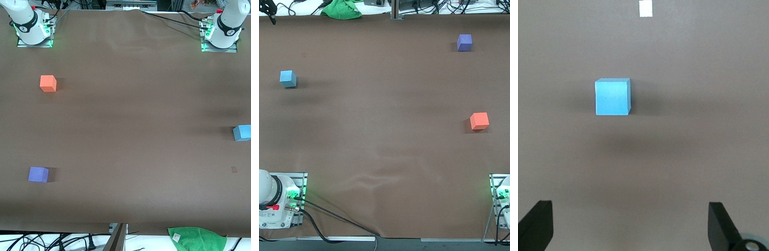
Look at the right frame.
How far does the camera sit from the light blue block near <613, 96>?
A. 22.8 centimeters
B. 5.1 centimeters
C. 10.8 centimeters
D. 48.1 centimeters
D.
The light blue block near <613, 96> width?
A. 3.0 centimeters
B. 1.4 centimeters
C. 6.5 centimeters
C.
